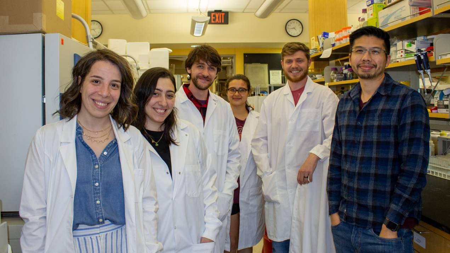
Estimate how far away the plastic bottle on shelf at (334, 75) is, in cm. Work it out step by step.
Edges: (334, 67), (332, 81)
True size ≈ 16.0 cm
Size in pixels = √((334 − 332)² + (81 − 67)²) = 14 px
Focal length ≈ 280 px
Distance from the camera = focal length × true size ÷ size in pixels = 280 × 16.0 ÷ 14 = 320.0 cm
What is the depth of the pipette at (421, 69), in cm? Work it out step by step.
Edges: (420, 49), (425, 94)
True size ≈ 28.4 cm
Size in pixels = √((425 − 420)² + (94 − 49)²) = 45 px
Distance from the camera = focal length × true size ÷ size in pixels = 280 × 28.4 ÷ 45 = 176.7 cm
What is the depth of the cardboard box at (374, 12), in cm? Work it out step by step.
Edges: (367, 6), (384, 6)
True size ≈ 14.2 cm
Size in pixels = 384 − 367 = 17 px
Distance from the camera = focal length × true size ÷ size in pixels = 280 × 14.2 ÷ 17 = 233.9 cm
